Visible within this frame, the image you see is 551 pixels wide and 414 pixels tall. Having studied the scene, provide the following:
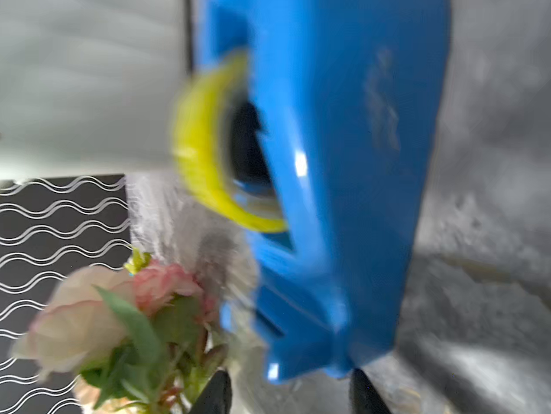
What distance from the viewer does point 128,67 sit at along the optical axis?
20.3cm

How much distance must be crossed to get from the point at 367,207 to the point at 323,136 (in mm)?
22

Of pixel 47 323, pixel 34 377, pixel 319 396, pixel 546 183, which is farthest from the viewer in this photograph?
pixel 34 377

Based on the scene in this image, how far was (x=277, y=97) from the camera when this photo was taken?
6.3cm

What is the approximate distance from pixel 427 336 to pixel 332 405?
0.063 meters

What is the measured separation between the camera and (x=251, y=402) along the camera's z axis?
193 millimetres

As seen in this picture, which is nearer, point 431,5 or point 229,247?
point 431,5

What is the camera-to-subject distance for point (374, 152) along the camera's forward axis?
2.82 inches

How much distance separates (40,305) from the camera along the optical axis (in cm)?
56.9

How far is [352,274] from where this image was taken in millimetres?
78

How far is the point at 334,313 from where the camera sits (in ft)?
0.267

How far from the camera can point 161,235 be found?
362 millimetres

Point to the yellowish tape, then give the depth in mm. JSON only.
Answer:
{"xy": [201, 147], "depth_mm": 69}

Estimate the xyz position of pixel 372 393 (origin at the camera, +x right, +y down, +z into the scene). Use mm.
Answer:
(27, 49, 78)

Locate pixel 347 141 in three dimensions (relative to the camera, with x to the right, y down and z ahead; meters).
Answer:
(0.017, -0.014, 0.067)

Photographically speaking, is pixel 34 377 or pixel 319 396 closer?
pixel 319 396

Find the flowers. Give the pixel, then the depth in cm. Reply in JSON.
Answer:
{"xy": [102, 318], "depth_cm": 17.8}

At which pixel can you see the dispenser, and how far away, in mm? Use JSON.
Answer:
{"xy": [337, 169], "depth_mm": 68}

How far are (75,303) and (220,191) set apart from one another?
168 millimetres

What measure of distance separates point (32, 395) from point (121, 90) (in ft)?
2.191
